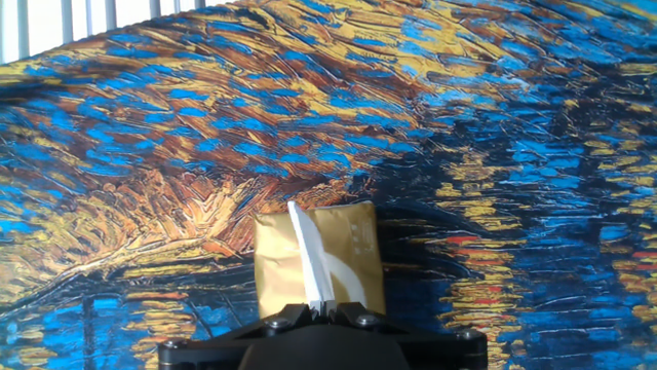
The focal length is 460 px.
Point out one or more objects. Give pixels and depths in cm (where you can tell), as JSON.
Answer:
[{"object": "white napkin", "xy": [307, 261]}, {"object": "shiny gold tissue packet", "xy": [353, 256], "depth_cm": 31.7}]

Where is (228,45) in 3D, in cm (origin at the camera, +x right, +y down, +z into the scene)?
(-8.9, -11.6, 40.0)

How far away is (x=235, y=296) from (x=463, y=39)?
285 mm

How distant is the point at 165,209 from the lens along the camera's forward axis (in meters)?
0.384

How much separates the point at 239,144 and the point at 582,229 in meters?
0.285

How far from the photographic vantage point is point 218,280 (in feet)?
1.227

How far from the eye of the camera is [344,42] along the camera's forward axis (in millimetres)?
398

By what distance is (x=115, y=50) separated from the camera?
38.3 cm

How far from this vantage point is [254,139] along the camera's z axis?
15.32 inches

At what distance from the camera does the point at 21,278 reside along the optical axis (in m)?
0.381

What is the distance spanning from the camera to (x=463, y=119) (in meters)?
0.385

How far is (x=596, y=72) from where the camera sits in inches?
15.28

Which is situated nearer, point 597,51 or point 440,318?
point 440,318

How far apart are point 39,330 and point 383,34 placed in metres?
0.373

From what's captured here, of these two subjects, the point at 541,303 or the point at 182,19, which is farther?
the point at 182,19

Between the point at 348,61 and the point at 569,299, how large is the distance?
0.261m

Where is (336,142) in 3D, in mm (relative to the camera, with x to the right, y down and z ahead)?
(4, -32, 387)
